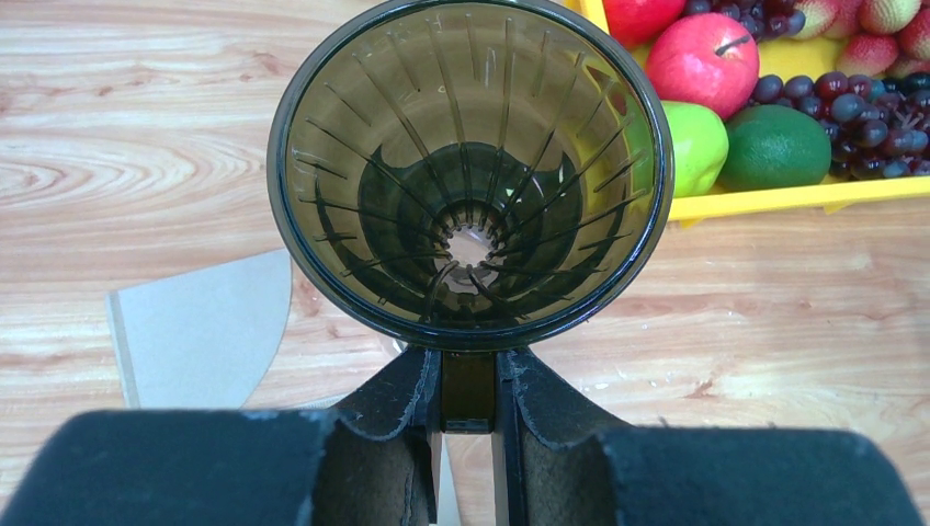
[request] Are my finger tips less than 6 inches off from the filter at 469,148?
[reply] Yep.
